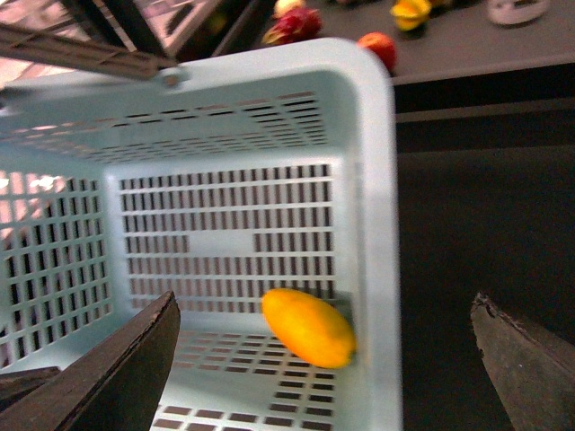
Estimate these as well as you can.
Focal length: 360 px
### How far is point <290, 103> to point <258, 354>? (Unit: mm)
Approx. 258 millimeters.

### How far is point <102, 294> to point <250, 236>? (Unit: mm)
Approx. 207 millimeters.

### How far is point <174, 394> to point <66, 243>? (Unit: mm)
Approx. 211 millimeters.

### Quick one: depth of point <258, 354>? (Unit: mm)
Approx. 369 millimeters.

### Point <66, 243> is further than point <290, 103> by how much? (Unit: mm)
Approx. 169 millimeters.

